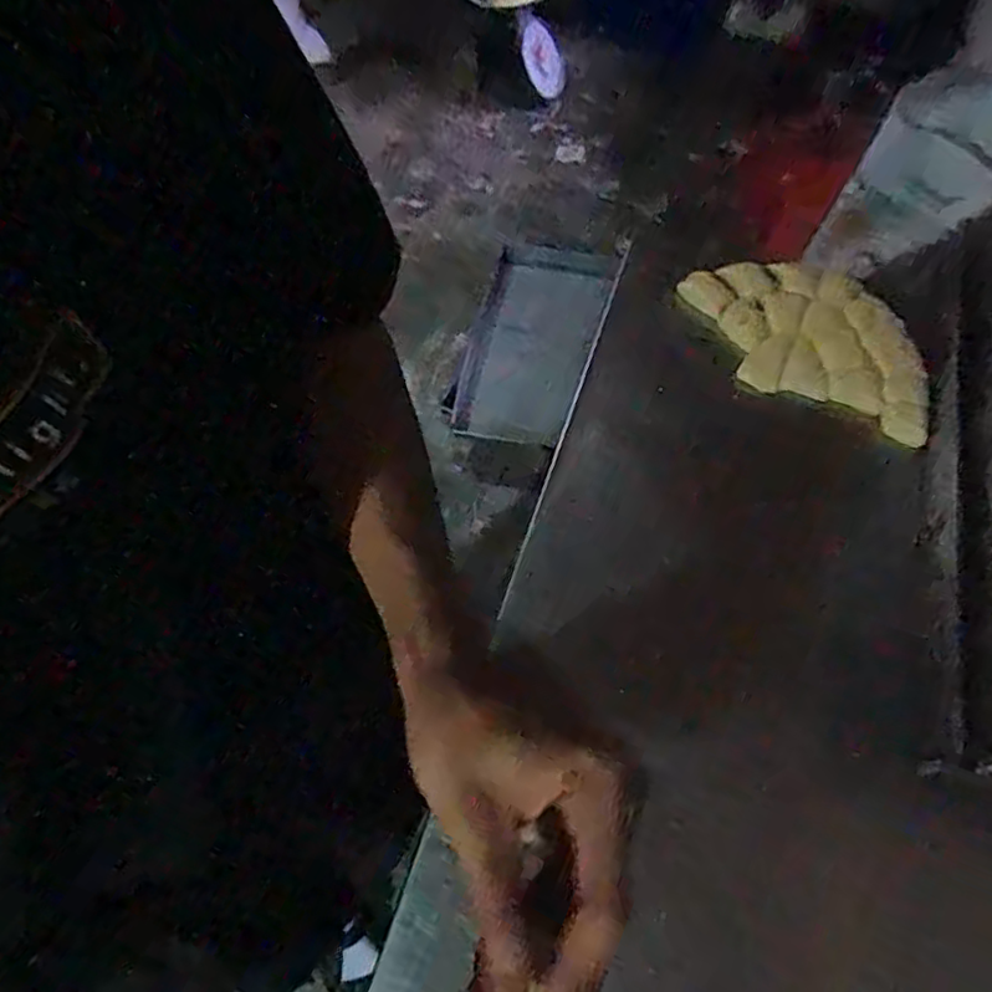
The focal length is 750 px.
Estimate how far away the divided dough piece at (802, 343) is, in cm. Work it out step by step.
Endpoints: (676, 288), (929, 383)
Real size ≈ 22.9 cm
Size in the image = sqrt((929 - 676)^2 + (383 - 288)^2) = 270 px
Distance = focal length * real size / size in the image = 750 * 22.9 / 270 = 63.6 cm
